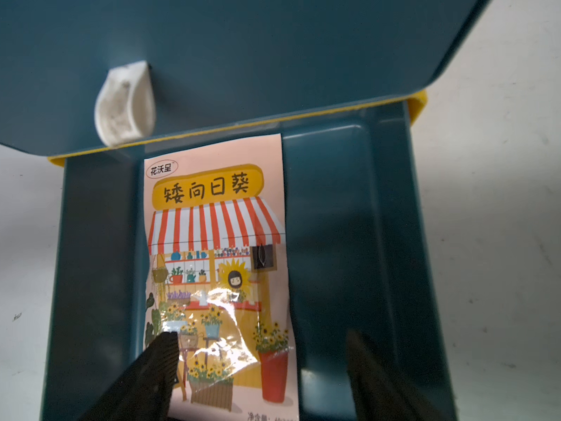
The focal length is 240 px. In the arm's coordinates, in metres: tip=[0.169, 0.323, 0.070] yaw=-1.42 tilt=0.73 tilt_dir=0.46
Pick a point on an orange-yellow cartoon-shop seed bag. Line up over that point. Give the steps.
Orange-yellow cartoon-shop seed bag: pixel (217, 254)
Going straight down, the gripper lands at: (284, 315)
Gap right in the image ≈ -0.046 m
Gap up in the image ≈ 0.035 m
Image right, in the arm's axes = (cos(yaw), sin(yaw)) = (cos(-1.42), sin(-1.42)) = (0.150, -0.989)
Image up, in the arm's axes = (-sin(yaw), cos(yaw)) = (0.989, 0.150)
Move = gap right · image right + gap up · image up = -0.046 · (0.150, -0.989) + 0.035 · (0.989, 0.150) = (0.028, 0.051) m
New position = tip + move = (0.169, 0.323) + (0.028, 0.051) = (0.197, 0.374) m
Length of the move = √(0.028² + 0.051²) = 0.058 m
Lined up to begin with (within 0.02 m)? 0.058 ≥ 0.02, so no
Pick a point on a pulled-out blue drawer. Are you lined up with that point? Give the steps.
Pulled-out blue drawer: pixel (352, 254)
Going straight down, the gripper lands at: (284, 315)
Gap right in the image ≈ 0.043 m
Gap up in the image ≈ 0.036 m
Image right, in the arm's axes = (cos(yaw), sin(yaw)) = (cos(-1.42), sin(-1.42)) = (0.150, -0.989)
Image up, in the arm's axes = (-sin(yaw), cos(yaw)) = (0.989, 0.150)
Move = gap right · image right + gap up · image up = 0.043 · (0.150, -0.989) + 0.036 · (0.989, 0.150) = (0.042, -0.037) m
New position = tip + move = (0.169, 0.323) + (0.042, -0.037) = (0.211, 0.286) m
Length of the move = √(0.042² + (-0.037)²) = 0.056 m
Lined up (within 0.02 m)? 0.056 ≥ 0.02, so no
